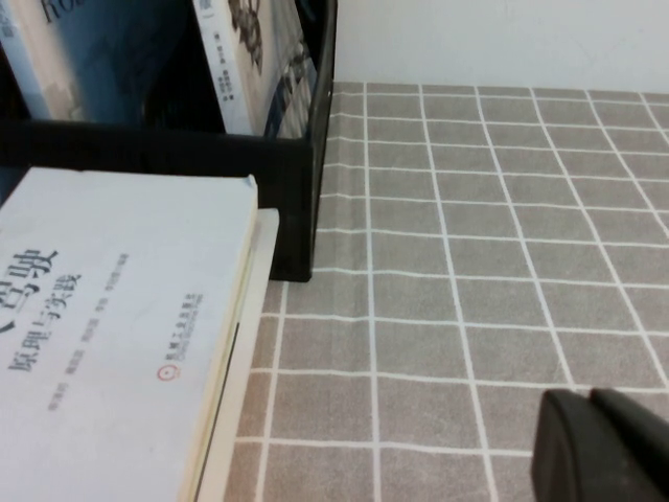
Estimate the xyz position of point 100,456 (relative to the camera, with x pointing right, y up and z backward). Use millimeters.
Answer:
(-67, -55, -184)

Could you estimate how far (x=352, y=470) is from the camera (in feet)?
0.903

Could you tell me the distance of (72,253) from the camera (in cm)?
25.1

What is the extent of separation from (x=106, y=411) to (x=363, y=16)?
1.439ft

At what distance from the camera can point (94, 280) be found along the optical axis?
240 mm

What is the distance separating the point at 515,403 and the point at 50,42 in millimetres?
302

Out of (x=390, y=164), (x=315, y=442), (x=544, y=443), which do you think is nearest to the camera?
(x=544, y=443)

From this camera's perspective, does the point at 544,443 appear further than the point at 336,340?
No

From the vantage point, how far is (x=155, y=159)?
317mm

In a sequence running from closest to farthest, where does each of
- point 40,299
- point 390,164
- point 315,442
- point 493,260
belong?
1. point 40,299
2. point 315,442
3. point 493,260
4. point 390,164

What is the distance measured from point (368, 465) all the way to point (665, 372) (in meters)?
0.166

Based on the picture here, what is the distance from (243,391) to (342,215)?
0.627 ft

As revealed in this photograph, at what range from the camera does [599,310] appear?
14.25 inches

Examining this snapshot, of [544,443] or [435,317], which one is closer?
[544,443]

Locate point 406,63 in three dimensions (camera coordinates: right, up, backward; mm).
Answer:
(65, 179, -565)

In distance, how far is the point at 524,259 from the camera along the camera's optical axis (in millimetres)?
394

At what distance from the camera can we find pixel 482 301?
0.361 meters

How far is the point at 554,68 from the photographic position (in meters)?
0.565

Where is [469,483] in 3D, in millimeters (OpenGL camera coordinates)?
(59, -94, -273)

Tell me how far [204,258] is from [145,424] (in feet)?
0.257

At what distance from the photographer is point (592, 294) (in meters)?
0.372

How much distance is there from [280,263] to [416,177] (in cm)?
15.0

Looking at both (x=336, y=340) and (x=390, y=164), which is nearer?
(x=336, y=340)
